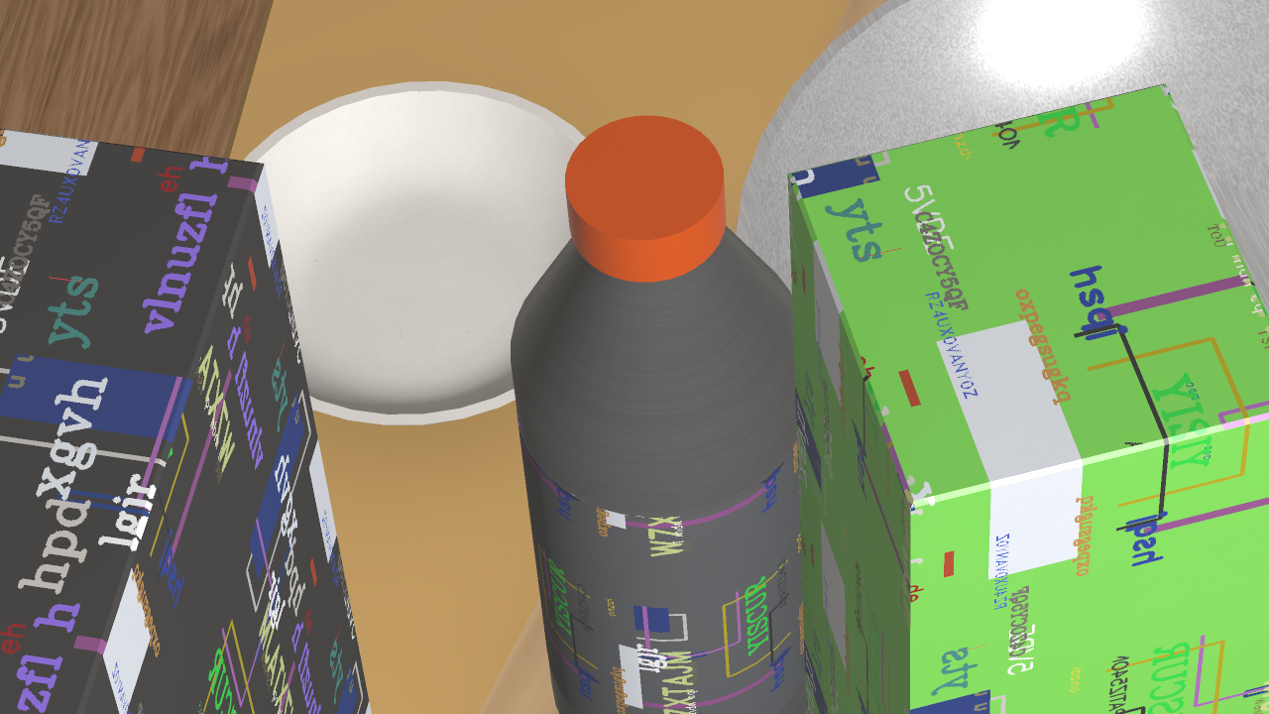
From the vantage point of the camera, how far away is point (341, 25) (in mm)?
1058

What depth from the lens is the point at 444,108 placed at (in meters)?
1.020

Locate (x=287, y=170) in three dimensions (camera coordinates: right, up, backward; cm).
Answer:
(-8.3, 4.5, -101.3)

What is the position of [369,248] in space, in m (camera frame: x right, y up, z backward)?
(-0.063, 0.026, -1.011)

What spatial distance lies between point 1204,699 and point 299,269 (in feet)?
0.998

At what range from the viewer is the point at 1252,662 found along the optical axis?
2.544 feet

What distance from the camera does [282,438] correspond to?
70.6 centimetres

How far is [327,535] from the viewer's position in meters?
0.749

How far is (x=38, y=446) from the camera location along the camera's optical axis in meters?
0.639

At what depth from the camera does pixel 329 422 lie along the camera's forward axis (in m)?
0.987

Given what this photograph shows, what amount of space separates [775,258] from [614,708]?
122 mm

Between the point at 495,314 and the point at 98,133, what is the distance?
0.912 meters

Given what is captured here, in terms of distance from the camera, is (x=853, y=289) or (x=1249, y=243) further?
(x=1249, y=243)

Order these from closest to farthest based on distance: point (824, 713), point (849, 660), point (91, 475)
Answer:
point (91, 475)
point (849, 660)
point (824, 713)

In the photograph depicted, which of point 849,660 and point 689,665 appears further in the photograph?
point 689,665

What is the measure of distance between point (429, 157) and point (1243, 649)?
12.40 inches

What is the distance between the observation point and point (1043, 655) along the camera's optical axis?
0.754 m
